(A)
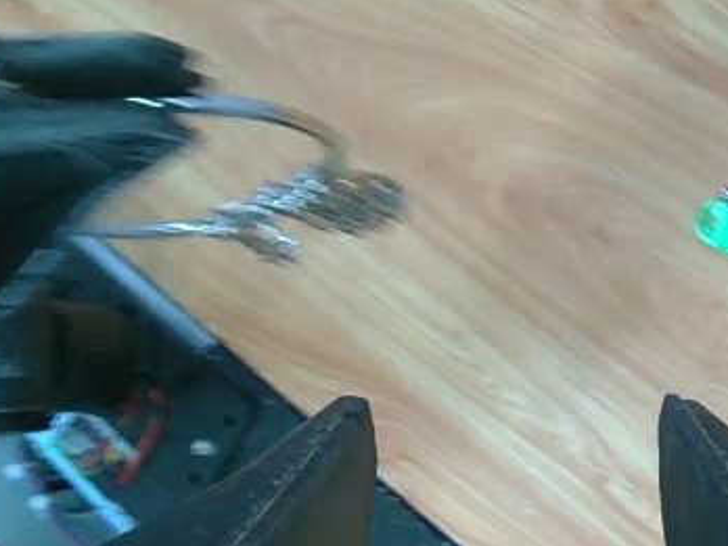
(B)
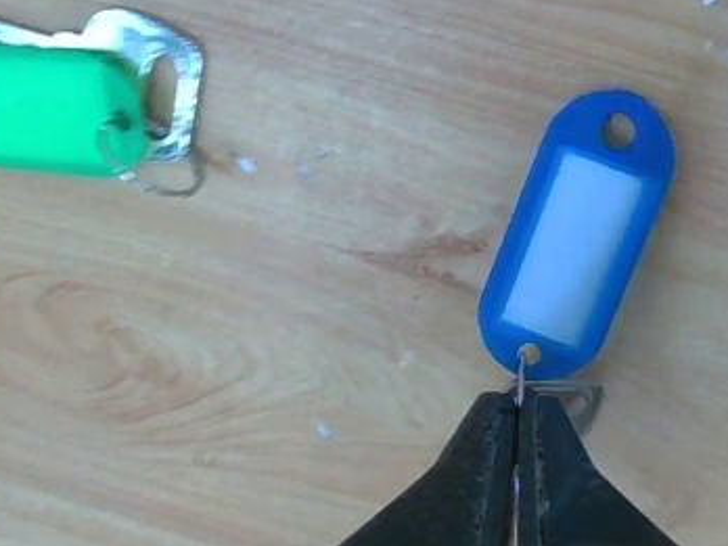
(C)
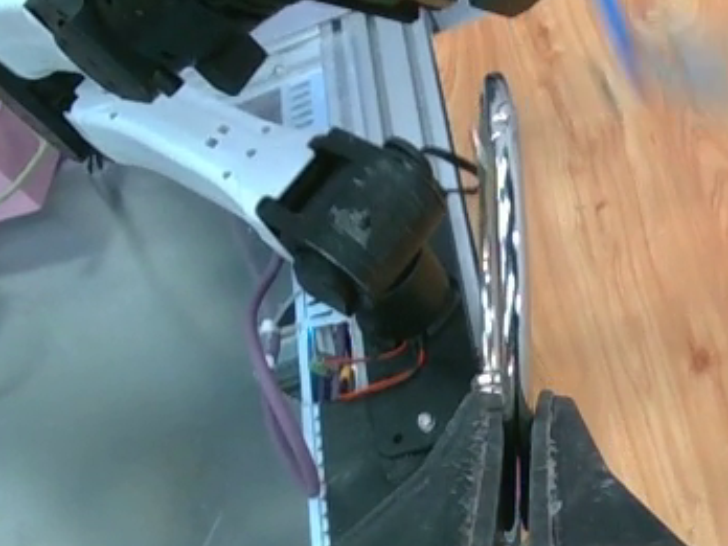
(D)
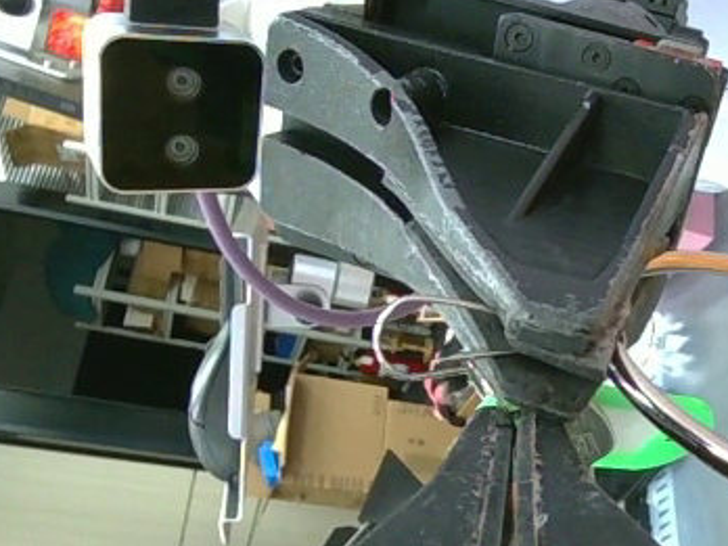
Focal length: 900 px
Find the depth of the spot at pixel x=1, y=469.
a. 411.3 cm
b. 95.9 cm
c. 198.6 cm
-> a.
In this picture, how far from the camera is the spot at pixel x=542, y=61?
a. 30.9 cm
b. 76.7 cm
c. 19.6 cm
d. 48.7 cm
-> c.
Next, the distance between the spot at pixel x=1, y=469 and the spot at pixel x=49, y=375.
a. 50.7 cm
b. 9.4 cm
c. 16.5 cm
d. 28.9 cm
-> a.
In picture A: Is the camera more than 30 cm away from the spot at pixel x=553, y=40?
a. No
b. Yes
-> b.
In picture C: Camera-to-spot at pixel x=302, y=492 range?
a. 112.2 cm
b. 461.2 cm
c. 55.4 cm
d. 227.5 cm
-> c.
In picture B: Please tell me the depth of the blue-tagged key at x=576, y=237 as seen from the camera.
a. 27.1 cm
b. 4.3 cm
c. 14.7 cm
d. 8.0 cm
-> c.
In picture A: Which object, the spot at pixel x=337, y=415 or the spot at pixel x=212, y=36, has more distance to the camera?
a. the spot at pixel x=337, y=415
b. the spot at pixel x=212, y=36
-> b.
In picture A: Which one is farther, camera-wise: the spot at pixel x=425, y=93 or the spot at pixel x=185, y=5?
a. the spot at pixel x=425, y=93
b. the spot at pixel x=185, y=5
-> b.
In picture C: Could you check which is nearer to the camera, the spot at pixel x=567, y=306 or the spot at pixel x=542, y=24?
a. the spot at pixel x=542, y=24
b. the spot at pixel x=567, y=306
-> b.
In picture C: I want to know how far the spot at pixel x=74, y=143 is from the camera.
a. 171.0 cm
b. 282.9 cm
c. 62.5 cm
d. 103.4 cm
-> c.
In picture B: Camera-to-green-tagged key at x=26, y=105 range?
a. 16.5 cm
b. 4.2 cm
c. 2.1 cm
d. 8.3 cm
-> a.
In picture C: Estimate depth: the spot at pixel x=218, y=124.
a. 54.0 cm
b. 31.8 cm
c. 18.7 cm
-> a.
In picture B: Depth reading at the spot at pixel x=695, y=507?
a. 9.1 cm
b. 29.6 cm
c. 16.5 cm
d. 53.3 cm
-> c.
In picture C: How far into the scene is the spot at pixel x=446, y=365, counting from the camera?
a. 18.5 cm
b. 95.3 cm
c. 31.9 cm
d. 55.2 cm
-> d.
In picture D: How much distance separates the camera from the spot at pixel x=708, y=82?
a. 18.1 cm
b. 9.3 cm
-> a.
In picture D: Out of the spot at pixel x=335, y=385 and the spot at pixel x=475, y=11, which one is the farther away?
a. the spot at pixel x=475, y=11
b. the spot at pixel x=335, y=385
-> b.
